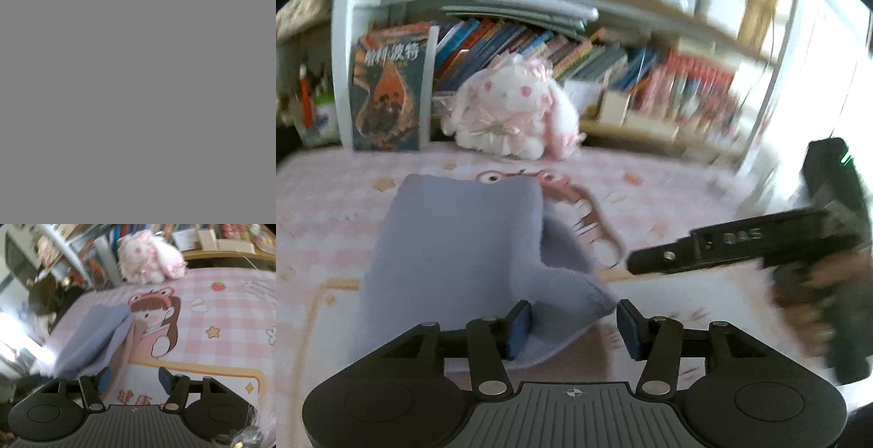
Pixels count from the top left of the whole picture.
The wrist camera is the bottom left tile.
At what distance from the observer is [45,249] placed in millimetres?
456

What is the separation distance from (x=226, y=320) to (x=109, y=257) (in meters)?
0.464

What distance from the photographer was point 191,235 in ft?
0.918

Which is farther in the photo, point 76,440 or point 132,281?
point 132,281

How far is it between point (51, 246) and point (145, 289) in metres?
0.587

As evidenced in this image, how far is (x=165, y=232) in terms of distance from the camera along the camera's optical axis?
32.0 cm

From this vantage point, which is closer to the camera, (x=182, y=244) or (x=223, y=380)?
(x=223, y=380)

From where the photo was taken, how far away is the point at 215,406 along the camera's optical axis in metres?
0.050

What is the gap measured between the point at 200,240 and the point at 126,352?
0.399 metres

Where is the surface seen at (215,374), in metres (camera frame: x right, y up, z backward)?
(0.114, -0.050, -0.148)

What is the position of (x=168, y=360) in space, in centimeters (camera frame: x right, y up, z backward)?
(5.7, -3.6, -20.1)

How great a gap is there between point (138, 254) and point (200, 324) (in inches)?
10.00

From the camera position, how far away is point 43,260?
515 mm

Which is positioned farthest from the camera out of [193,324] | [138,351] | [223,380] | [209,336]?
[138,351]

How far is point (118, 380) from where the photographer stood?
0.219 m

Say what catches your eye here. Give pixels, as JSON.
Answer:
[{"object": "garment", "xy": [89, 342]}]

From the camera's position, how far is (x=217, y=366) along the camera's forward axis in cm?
15.2

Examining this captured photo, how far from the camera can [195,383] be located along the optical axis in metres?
0.076
